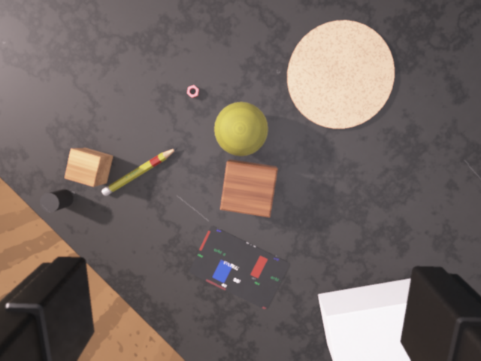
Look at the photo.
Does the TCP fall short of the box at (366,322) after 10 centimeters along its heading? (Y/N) Y
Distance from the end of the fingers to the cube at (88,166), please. 27.1 centimeters
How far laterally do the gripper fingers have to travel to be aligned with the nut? 5.5 centimeters to the left
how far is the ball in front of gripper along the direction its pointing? 21.1 centimeters
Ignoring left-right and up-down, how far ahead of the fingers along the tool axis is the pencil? 24.6 centimeters
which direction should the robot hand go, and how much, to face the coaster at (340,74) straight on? 8.3 centimeters to the right and 5.6 centimeters up
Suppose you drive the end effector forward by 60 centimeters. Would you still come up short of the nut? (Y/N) N
